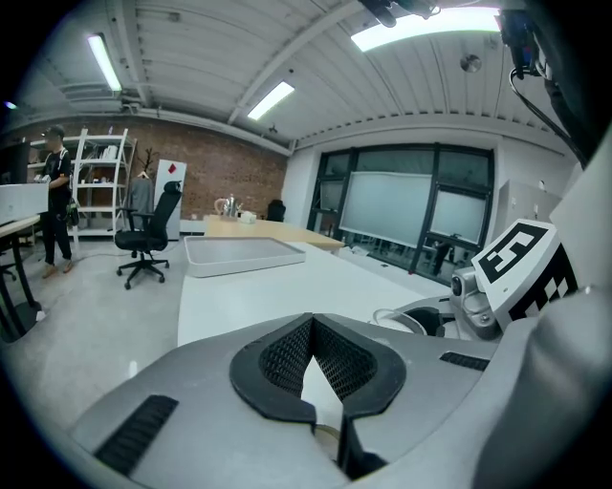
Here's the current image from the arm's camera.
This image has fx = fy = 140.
Query: Is the spot at pixel (414, 237) more in the foreground than the spot at pixel (296, 126)? True or false?
Result: True
Query: Is the spot at pixel (307, 206) more in the foreground than the spot at pixel (360, 308)? True or false?
Result: False
Query: Find the distance between the spot at pixel (231, 119) and the camera. Report lengths in meters.
Result: 2.33 m from the camera.
Query: How far off is the spot at pixel (346, 236) from whoever took this picture in meters?
Result: 3.10 m.
Query: Using depth, how far is the spot at pixel (346, 236) from the spot at pixel (360, 308) in meters?
Result: Straight line: 2.89 m.
Query: Camera distance of the spot at pixel (239, 115) in meters?
Result: 2.40 m.
Query: Quick check: how far is the spot at pixel (414, 237) from the spot at pixel (296, 126) in meters?
Result: It's about 3.39 m.
Query: Any idea how far the spot at pixel (231, 119) is from the spot at pixel (307, 206) in meters?
Result: roughly 2.71 m
